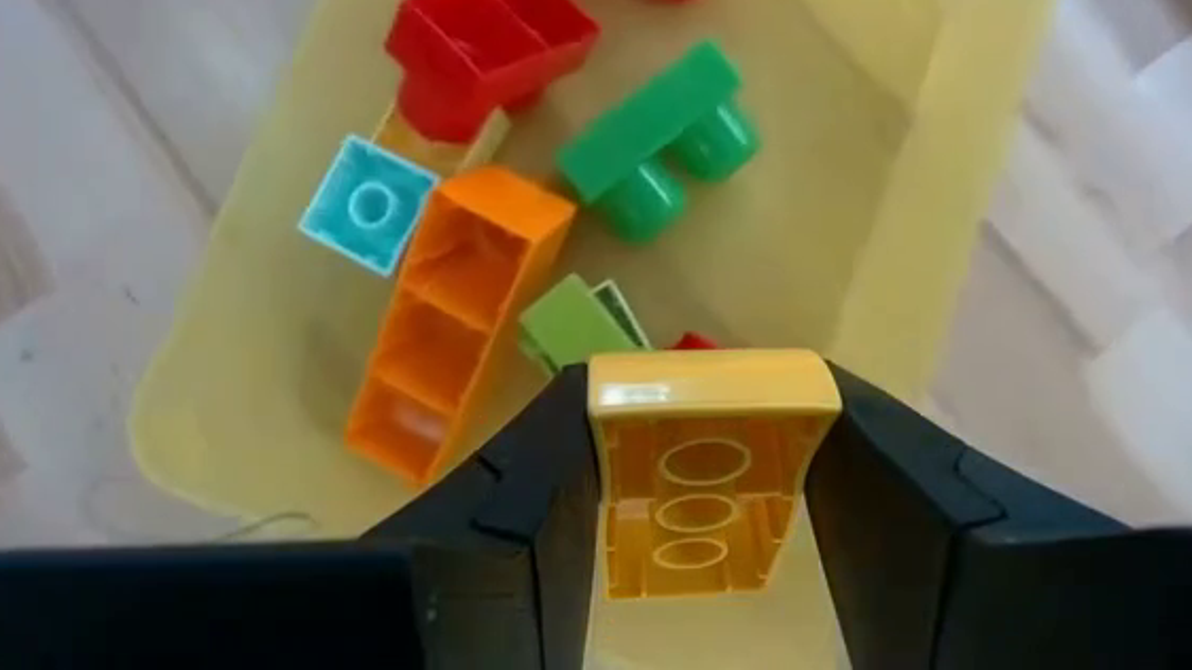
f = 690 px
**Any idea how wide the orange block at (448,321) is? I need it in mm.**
36 mm or so.

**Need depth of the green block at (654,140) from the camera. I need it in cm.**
The depth is 21.6 cm.

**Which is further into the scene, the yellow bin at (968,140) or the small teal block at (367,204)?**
The farther one is the yellow bin.

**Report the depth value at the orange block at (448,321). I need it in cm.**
The camera is 20.5 cm from the orange block at (448,321).

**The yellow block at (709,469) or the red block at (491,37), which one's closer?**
The yellow block, by the look of it.

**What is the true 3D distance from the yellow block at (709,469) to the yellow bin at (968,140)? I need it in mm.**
It's about 205 mm.

